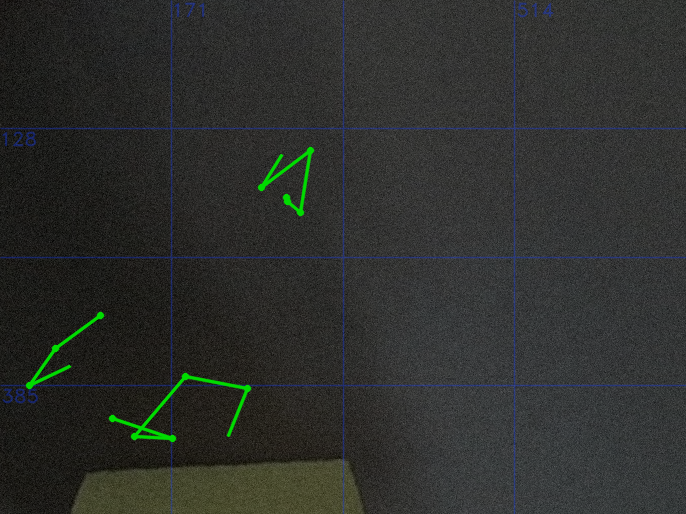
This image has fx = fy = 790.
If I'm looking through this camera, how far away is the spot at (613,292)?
0.18 meters
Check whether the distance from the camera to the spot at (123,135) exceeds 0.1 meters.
Yes
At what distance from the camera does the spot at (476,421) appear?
0.18 meters
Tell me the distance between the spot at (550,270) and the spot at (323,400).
0.06 meters
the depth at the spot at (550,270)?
0.18 meters
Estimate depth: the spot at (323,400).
0.18 meters
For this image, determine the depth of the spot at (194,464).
0.17 meters
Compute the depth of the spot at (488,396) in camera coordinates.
0.18 meters
